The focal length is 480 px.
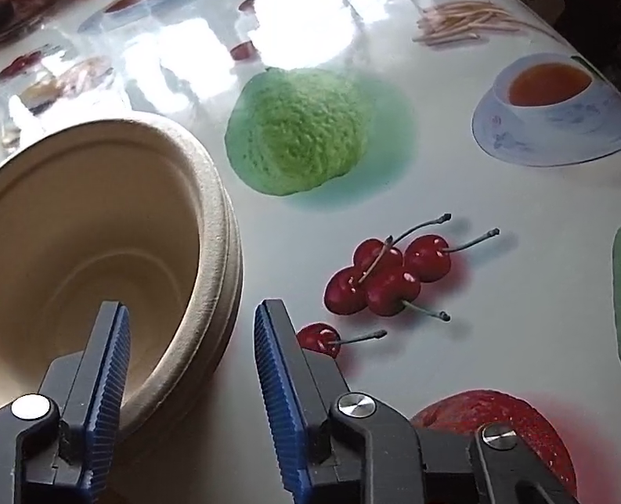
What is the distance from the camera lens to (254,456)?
15.1 cm

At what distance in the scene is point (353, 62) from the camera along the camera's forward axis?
24.0cm

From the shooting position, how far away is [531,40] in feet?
0.713

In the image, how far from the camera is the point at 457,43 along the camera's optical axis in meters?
0.226

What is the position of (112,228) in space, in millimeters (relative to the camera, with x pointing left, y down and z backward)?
(75, -8, -173)

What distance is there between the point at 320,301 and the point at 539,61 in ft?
0.521

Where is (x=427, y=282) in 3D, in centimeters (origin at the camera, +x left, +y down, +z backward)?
(-4.3, 1.2, -17.0)

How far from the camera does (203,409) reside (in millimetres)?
162

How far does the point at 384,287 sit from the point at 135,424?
10.1 cm

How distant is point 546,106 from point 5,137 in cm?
33.5

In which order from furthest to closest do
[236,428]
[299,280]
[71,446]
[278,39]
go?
1. [278,39]
2. [299,280]
3. [236,428]
4. [71,446]

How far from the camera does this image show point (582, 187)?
171 mm

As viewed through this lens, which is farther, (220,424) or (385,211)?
(385,211)

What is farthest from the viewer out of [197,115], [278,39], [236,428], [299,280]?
[278,39]

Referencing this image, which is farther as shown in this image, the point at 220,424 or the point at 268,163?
the point at 268,163

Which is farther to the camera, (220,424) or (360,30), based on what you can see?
(360,30)

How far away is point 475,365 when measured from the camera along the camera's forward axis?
15.1 cm

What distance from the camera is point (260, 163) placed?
0.219 metres

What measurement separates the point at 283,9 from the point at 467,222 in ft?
0.636

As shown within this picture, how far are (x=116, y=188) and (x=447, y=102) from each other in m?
0.150

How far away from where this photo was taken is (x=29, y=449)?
0.065 meters

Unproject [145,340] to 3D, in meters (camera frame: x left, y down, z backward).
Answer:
(0.056, 0.032, -0.160)

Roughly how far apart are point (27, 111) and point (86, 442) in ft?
1.008
